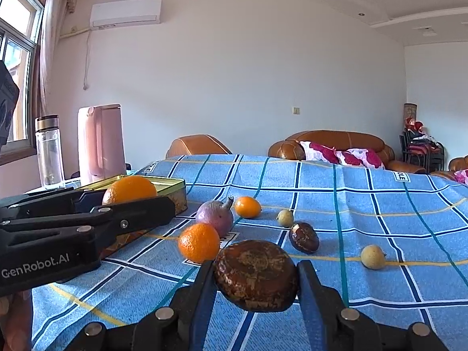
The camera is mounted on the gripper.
[request] Which of the mottled brown fruit at column 255, row 273 or the pink jug at column 102, row 158 could be slid left, as the camera sees it, without getting any closer to the other?
[reply] The pink jug.
[request] Flicking between left and right images of a stereo camera here, which would appear to jump more: the pink jug at column 102, row 158 or the mottled brown fruit at column 255, row 273?
[reply] The mottled brown fruit.
